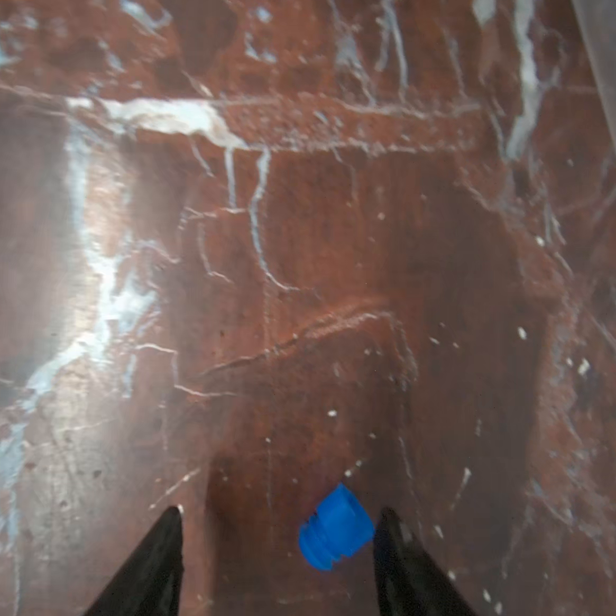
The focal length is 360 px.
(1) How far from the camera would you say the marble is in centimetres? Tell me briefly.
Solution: From the lens, the marble is about 11.4 cm away.
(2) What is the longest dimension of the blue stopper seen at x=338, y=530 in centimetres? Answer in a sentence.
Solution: Along its longest axis, the blue stopper seen at x=338, y=530 measures 2.4 cm.
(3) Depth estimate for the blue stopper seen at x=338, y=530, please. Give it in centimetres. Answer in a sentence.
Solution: Seen from the camera, the blue stopper seen at x=338, y=530 lies at a depth of 10.6 cm.
